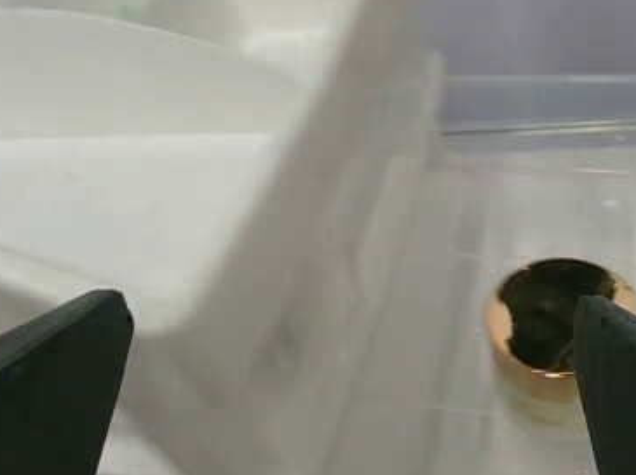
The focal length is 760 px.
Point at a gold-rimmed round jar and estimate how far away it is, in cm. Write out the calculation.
Location: (551, 315)
Edges: (514, 418), (581, 262)
Size in the image = sqrt((581 - 514)^2 + (418 - 262)^2) = 170 px
Actual size: about 6.5 cm
Distance = focal length * actual size / size in the image = 760 * 6.5 / 170 = 29.1 cm
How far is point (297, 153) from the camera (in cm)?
22.2
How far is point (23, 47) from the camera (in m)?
0.258
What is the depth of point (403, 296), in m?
0.444
